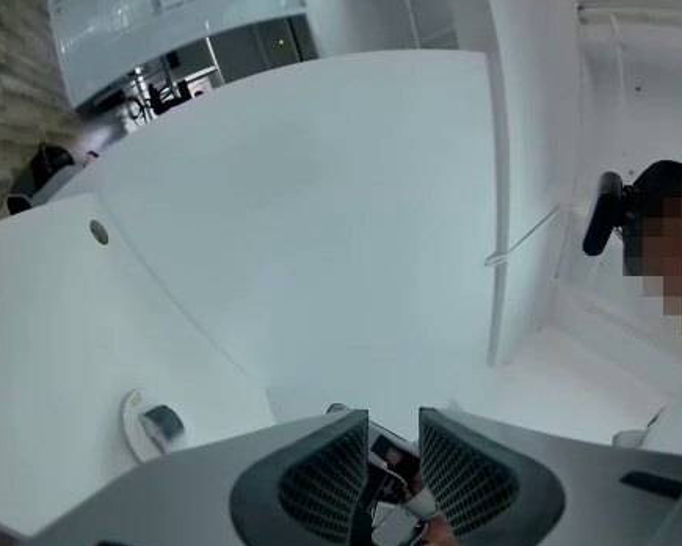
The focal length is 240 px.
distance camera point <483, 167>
91.0 cm
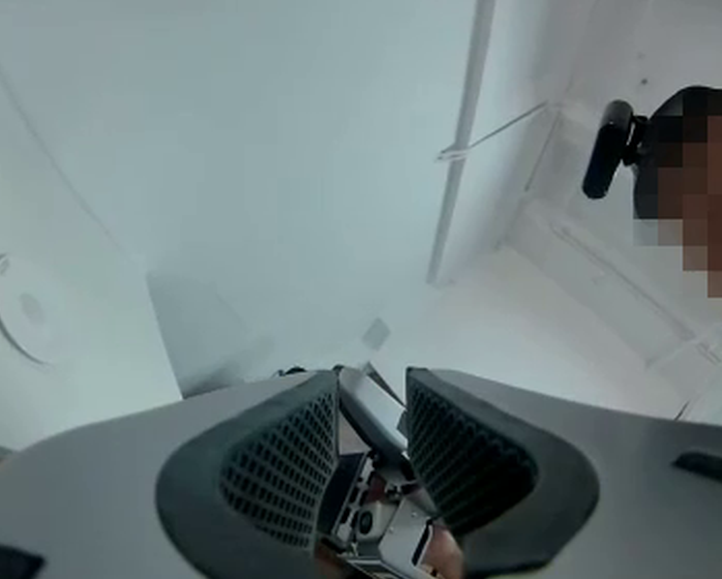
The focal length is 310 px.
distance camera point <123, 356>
54.1 cm
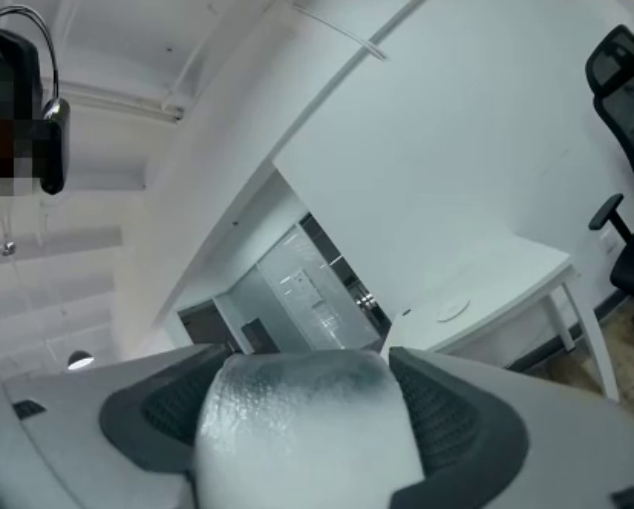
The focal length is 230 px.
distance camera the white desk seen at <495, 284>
78.2 cm
